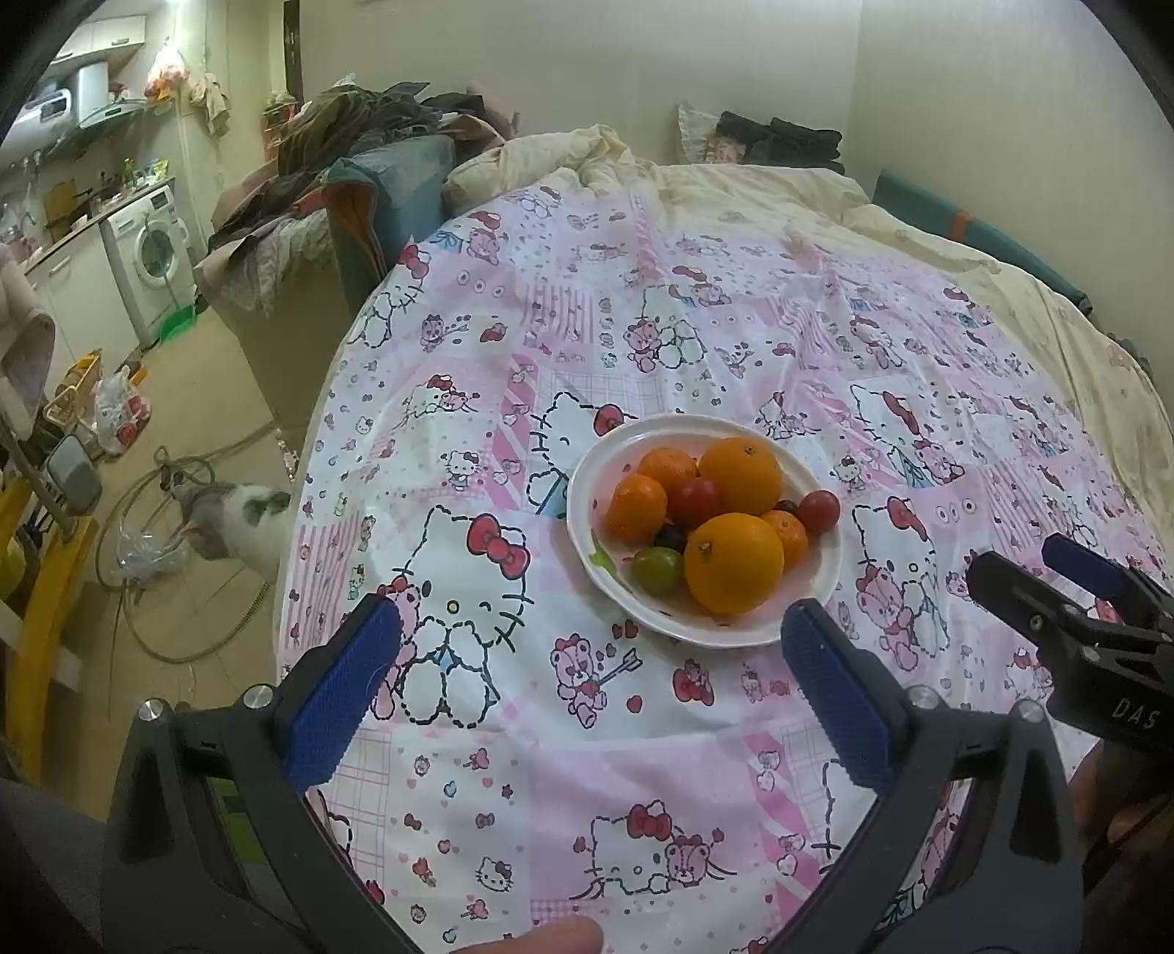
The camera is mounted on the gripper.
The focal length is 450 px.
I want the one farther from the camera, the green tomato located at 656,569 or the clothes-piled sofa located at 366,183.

the clothes-piled sofa

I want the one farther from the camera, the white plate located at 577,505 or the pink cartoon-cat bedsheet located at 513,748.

the white plate

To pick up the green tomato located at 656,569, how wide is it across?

3.2 centimeters

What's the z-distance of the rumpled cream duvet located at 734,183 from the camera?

106.9 centimeters

